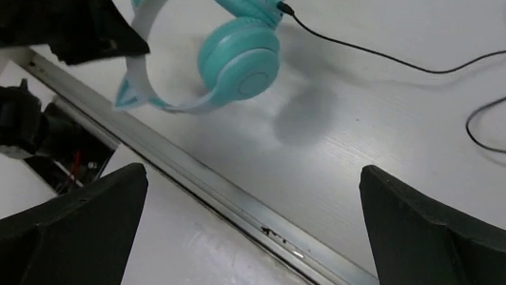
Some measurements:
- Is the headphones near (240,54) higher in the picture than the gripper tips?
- Yes.
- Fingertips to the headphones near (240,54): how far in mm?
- Approximately 201 mm.
